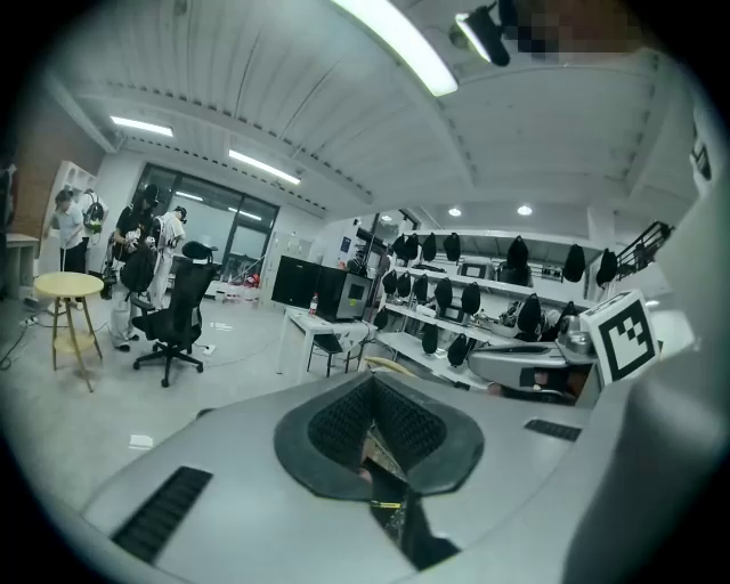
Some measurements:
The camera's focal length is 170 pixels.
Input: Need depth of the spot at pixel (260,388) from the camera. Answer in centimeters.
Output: Approx. 131.1 centimeters
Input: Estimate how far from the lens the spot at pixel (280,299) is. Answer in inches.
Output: Approx. 61.1 inches
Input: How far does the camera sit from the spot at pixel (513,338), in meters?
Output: Approx. 1.244 meters
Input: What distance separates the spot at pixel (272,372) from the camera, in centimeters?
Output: Approx. 159.4 centimeters
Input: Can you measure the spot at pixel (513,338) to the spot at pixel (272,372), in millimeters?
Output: Approx. 2399 millimeters
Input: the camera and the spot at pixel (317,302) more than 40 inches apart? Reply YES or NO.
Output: YES
